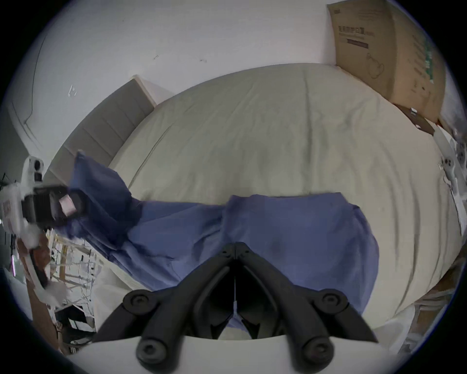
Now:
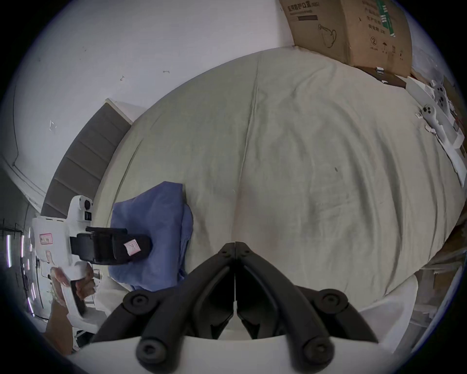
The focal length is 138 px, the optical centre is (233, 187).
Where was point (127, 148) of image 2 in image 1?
[150, 131]
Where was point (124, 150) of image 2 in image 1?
[146, 132]
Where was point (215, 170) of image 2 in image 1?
[274, 184]
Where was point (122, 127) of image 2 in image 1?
[145, 108]
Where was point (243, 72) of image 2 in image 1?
[290, 82]
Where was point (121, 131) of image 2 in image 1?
[144, 112]
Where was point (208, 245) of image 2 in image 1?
hidden
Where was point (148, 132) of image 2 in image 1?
[179, 119]
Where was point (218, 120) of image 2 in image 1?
[271, 128]
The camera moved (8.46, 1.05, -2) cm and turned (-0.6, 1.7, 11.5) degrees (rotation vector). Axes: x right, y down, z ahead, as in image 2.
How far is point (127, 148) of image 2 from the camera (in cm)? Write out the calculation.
Match in image 1: (150, 131)
Lens distortion: too large to triangulate
Depth ≈ 58.5 cm
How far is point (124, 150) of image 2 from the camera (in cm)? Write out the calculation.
Match in image 1: (146, 132)
Lens distortion: too large to triangulate
Depth ≈ 60.6 cm
